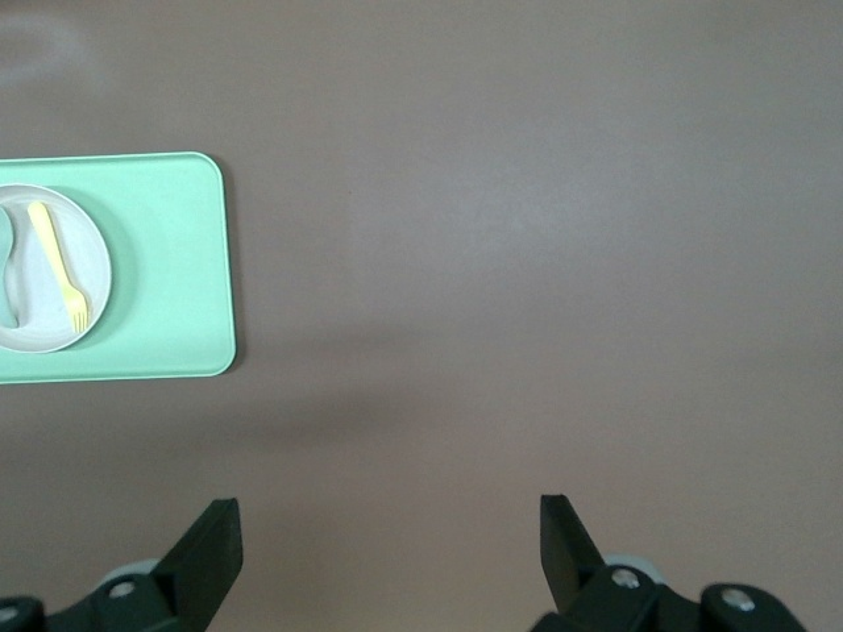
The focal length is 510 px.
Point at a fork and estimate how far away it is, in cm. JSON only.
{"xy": [74, 299], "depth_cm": 60.5}
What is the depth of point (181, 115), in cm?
59.4
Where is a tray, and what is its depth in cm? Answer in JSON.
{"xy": [156, 204], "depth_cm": 60.2}
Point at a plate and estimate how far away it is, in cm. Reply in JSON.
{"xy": [45, 329], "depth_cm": 61.3}
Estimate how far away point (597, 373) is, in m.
0.623
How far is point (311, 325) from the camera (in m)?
0.620
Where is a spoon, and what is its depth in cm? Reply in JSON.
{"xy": [7, 236], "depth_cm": 59.1}
